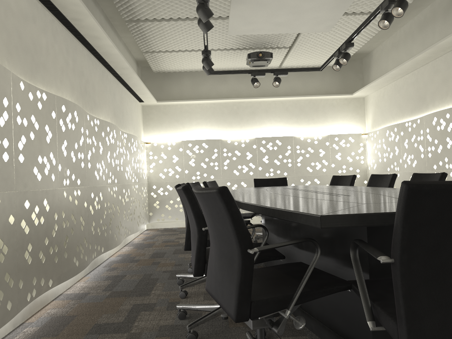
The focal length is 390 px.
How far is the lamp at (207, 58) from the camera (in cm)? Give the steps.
Opposite edges: (205, 46), (210, 69)
Actual size ≈ 24.0 cm
Size in pixels = √((210 − 205)² + (69 − 46)²) = 24 px
Depth = focal length × actual size / size in pixels = 390 × 24.0 / 24 = 390.0 cm
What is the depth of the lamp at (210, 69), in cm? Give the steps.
Opposite edges: (206, 57), (207, 75)
Actual size ≈ 19.3 cm
Size in pixels = √((207 − 206)² + (75 − 57)²) = 18 px
Depth = focal length × actual size / size in pixels = 390 × 19.3 / 18 = 418.2 cm
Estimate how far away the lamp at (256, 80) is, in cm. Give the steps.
Opposite edges: (256, 72), (256, 88)
Actual size ≈ 20.0 cm
Size in pixels = 88 − 72 = 16 px
Depth = focal length × actual size / size in pixels = 390 × 20.0 / 16 = 487.5 cm
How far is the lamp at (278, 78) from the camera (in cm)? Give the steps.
Opposite edges: (286, 71), (275, 87)
Actual size ≈ 24.5 cm
Size in pixels = √((286 − 275)² + (87 − 71)²) = 19 px
Depth = focal length × actual size / size in pixels = 390 × 24.5 / 19 = 502.9 cm
